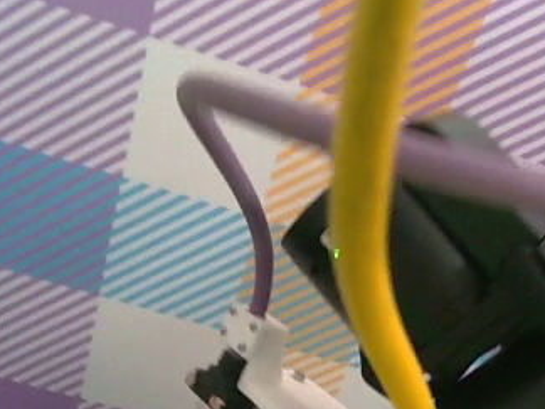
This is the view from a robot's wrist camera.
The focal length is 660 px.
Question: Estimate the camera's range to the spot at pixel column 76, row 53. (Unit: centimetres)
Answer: Close to 39.6 centimetres.

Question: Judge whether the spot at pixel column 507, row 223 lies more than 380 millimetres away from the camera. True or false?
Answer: false

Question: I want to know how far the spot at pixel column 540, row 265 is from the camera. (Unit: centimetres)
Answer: Roughly 16.3 centimetres from the viewpoint.

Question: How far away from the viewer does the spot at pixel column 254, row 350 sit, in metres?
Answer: Roughly 0.253 metres.

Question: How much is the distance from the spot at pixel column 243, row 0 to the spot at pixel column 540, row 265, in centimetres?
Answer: The distance is about 26.1 centimetres.

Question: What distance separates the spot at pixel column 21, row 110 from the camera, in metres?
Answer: Around 0.413 metres.

